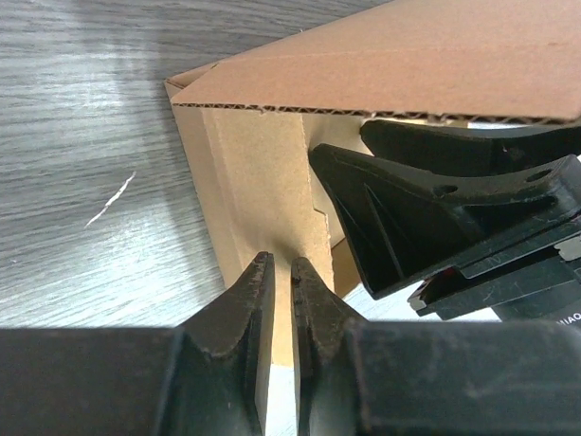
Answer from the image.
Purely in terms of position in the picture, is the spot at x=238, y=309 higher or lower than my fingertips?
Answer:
The spot at x=238, y=309 is lower in the picture.
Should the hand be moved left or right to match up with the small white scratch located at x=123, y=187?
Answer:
That's left.
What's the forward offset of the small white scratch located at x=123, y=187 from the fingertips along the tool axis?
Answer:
About 20 mm along the axis.
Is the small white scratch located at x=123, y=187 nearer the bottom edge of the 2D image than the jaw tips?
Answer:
No.
